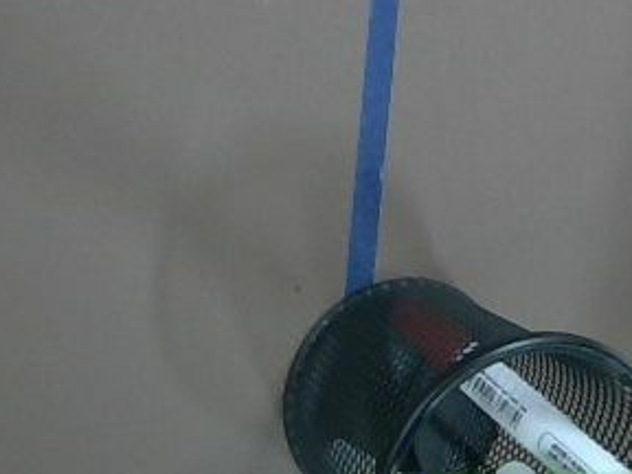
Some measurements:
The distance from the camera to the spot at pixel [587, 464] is 29.9 cm.
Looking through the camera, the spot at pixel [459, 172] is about 36.3 cm away.
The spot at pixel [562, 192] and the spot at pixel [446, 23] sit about 7.9 cm from each other.
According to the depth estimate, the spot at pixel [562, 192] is 37.6 cm from the camera.
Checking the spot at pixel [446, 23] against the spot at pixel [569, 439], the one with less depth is the spot at pixel [569, 439].
